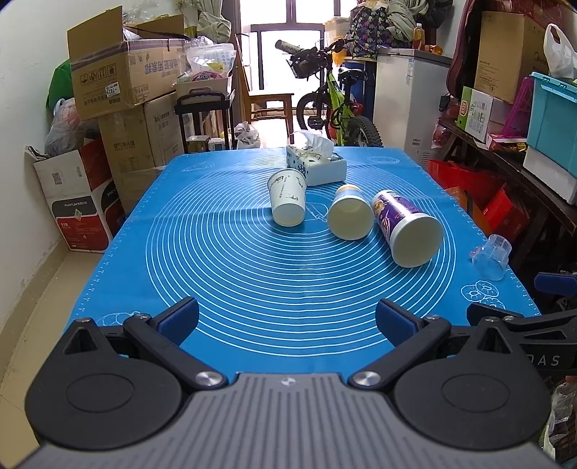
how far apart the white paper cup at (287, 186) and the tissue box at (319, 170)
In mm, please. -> Around 133 millimetres, point to point.
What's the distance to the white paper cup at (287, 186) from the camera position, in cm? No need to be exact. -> Somewhere near 42 centimetres.
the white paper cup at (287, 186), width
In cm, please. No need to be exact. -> About 6 centimetres across.
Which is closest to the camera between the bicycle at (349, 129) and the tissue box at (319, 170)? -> Closer: the tissue box
